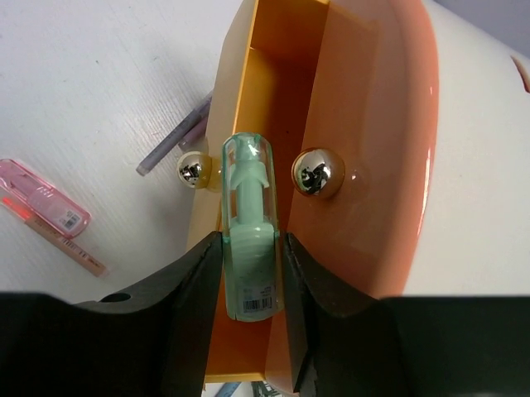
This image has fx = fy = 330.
After a 20 cm push forward along its pointing axis, is the end effector still shy of the pink case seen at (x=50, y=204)? Answer in JSON.
Answer:
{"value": false}
What's the straight-line gap from fingertip to the pen seen at (x=201, y=111)? Report lengths in cm. Answer in JSON.
Answer:
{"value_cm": 21.6}
From the jaws, how far left or right is the pink case? Report lengths in cm. Answer in JSON. Use signs: + is right.
Answer:
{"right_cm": -17.9}
